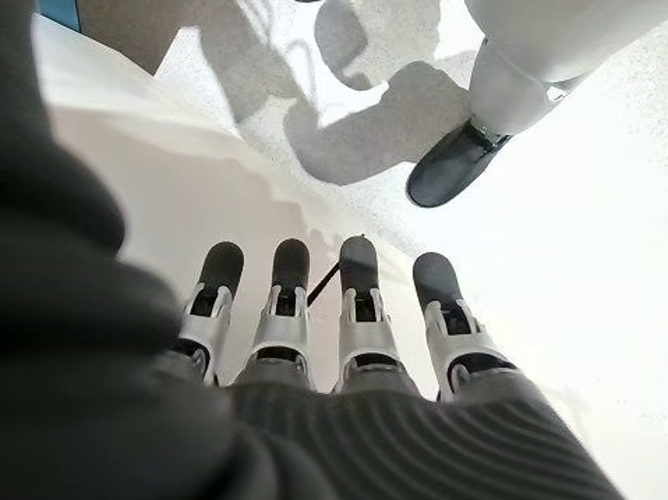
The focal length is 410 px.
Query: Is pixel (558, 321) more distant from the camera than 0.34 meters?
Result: yep
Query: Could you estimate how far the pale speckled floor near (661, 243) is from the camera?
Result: 0.538 meters
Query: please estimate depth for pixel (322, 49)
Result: 0.564 meters
